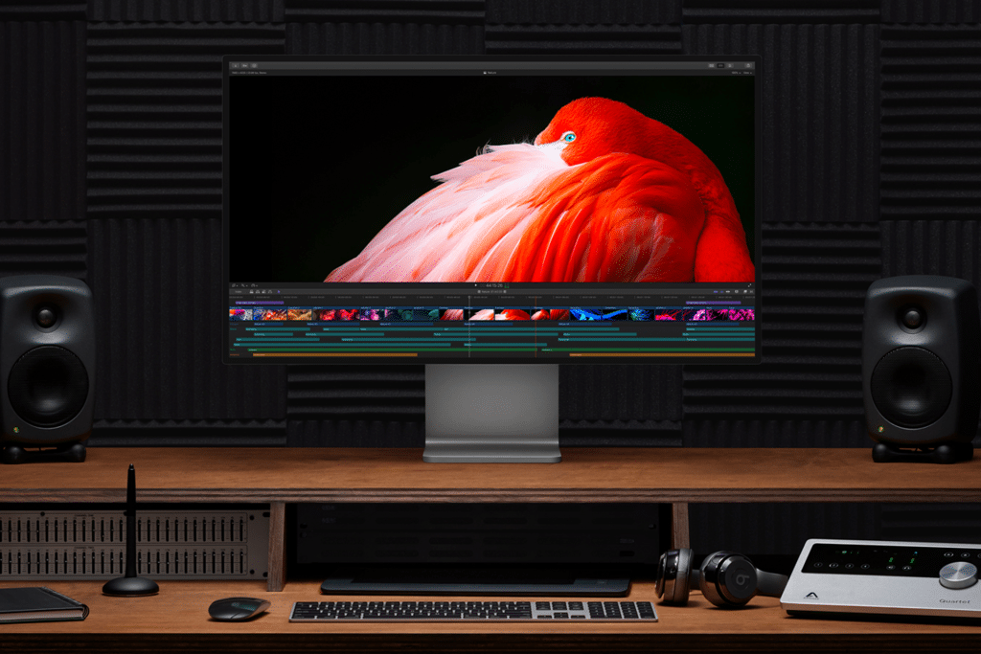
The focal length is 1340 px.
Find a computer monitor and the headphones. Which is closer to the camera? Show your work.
Computer monitor: at (490, 223), depth: about 183.5 cm
Headphones: at (714, 578), depth: about 153.6 cm
Comparison: 153.6 < 183.5
Answer: headphones
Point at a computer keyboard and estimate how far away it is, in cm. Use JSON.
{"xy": [472, 612], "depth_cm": 150.8}
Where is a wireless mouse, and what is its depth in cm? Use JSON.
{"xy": [237, 608], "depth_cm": 150.3}
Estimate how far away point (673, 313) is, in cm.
183.2
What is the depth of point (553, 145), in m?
1.840
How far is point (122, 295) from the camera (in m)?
2.255
